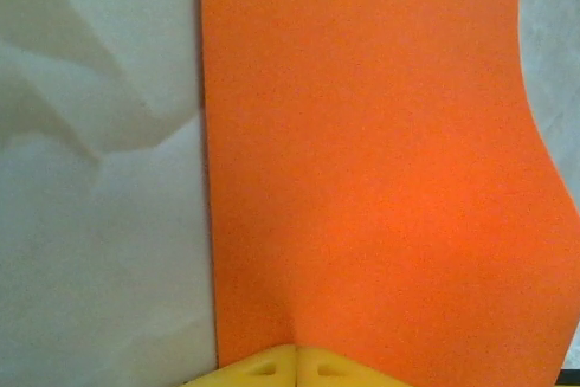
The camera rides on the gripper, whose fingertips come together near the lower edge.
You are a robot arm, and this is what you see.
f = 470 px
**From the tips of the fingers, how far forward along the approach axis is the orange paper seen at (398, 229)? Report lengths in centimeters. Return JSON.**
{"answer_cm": 2.1}

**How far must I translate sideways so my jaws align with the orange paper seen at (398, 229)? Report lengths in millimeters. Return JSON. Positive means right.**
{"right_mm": 23}

